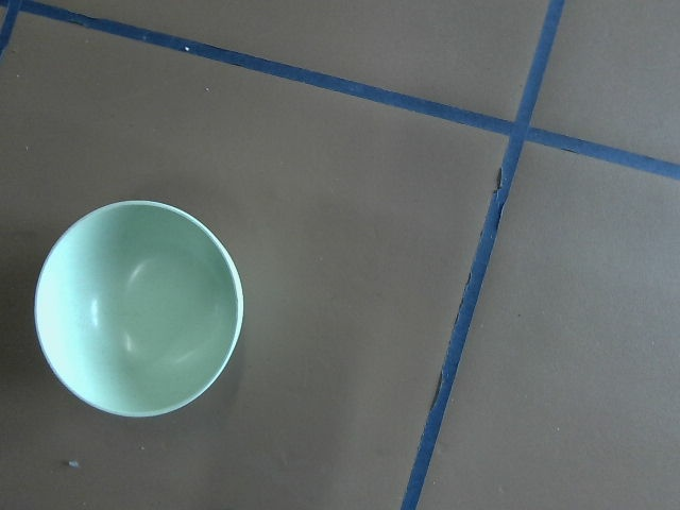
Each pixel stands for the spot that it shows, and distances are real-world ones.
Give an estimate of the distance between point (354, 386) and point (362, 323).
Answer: approx. 1.8 inches
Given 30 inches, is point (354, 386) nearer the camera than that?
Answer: yes
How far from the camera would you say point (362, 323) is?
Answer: approx. 13.9 inches
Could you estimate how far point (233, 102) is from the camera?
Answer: approx. 14.4 inches
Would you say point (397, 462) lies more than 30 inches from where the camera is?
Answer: no
